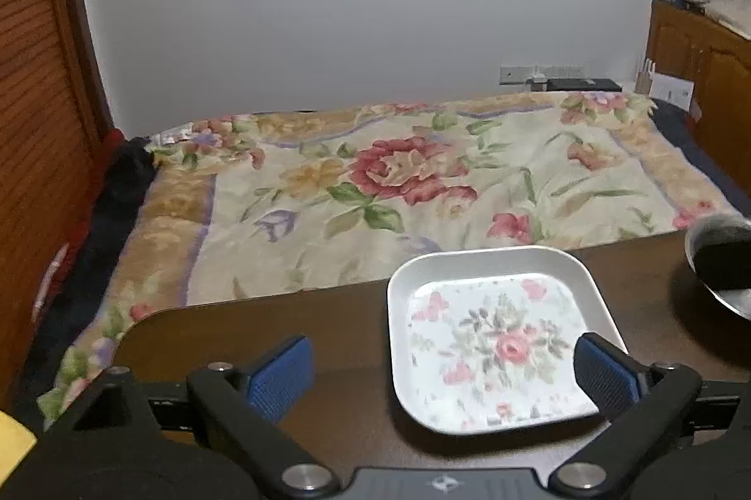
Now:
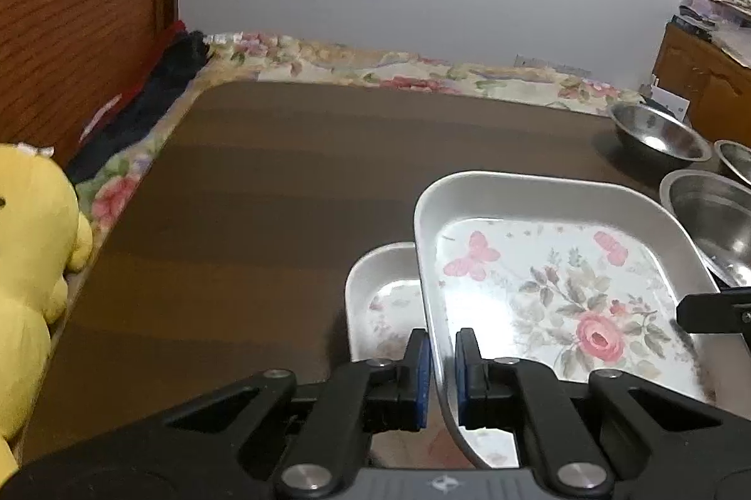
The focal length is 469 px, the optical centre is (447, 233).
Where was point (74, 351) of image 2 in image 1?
out of view
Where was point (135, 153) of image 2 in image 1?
[90, 340]
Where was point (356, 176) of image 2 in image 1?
out of view
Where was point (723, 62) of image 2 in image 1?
[723, 37]
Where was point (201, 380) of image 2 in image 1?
out of view
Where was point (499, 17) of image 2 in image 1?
[473, 31]
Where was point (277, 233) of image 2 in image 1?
out of view
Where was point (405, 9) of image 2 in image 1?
[370, 42]
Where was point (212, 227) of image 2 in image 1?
out of view
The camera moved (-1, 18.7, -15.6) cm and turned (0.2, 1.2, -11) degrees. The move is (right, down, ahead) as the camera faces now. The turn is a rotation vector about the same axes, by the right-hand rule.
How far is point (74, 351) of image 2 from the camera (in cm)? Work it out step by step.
Same point in image 1: out of view, so can't triangulate
Depth by eye ≈ 19.0 cm
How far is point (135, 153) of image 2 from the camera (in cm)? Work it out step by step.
Same point in image 1: (90, 340)
Lens distortion: too large to triangulate
Depth by eye ≈ 66.0 cm
